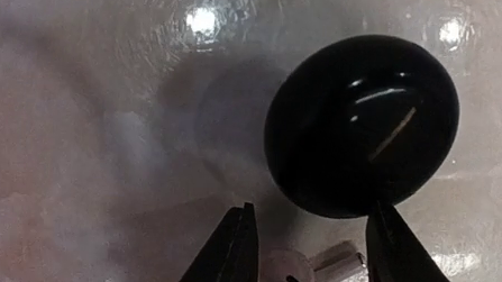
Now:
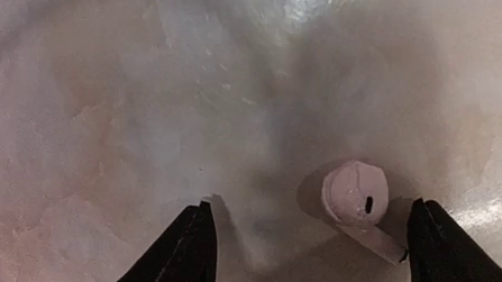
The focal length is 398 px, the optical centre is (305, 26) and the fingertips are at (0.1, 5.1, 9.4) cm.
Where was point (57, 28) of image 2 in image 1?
out of view
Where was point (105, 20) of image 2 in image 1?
[46, 115]
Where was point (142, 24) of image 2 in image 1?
[84, 131]
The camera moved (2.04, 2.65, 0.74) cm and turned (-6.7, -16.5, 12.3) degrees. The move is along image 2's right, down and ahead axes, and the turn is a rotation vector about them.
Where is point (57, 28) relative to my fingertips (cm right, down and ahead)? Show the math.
Match in image 1: out of view, so can't triangulate
Depth by eye ≈ 10.5 cm
Right of the camera ≈ -7.6 cm
Down from the camera ≈ 0.1 cm
From the fingertips = (right, down, depth) - fingertips = (-7.6, 0.1, 10.5) - (0.1, 5.1, 9.4) = (-7.7, -5.0, 1.1) cm
Is that point where the fingertips would close? no
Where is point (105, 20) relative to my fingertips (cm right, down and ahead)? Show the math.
Match in image 1: (46, 115)
Lens distortion: too large to triangulate
Depth by eye ≈ 10.4 cm
Right of the camera ≈ -5.7 cm
Down from the camera ≈ -0.2 cm
From the fingertips = (right, down, depth) - fingertips = (-5.7, -0.2, 10.4) - (0.1, 5.1, 9.4) = (-5.8, -5.3, 1.0) cm
Is that point where the fingertips would close? no
